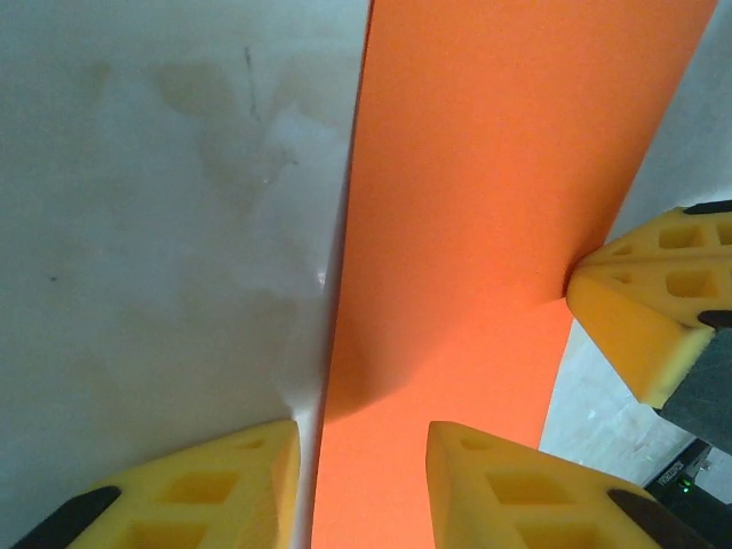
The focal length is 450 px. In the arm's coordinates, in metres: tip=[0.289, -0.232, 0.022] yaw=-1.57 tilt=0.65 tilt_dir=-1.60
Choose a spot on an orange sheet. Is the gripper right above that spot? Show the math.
Orange sheet: at (509, 113)
Going straight down, the gripper lands at: (338, 418)
Error right in the picture ≈ 0.042 m
Error up in the picture ≈ 0.061 m
Picture right, in the arm's axes = (cos(yaw), sin(yaw)) = (cos(-1.57), sin(-1.57)) = (0.001, -1.000)
Picture up, in the arm's axes = (-sin(yaw), cos(yaw)) = (1.000, 0.001)
Move = error right × picture right + error up × picture up = 0.042 × (0.001, -1.000) + 0.061 × (1.000, 0.001) = (0.061, -0.042) m
Goal = tip + move = (0.289, -0.232) + (0.061, -0.042) = (0.350, -0.274) m
Distance to move = √(0.061² + (-0.042)²) = 0.074 m
Lined up (within 0.02 m)? 0.074 ≥ 0.02, so no
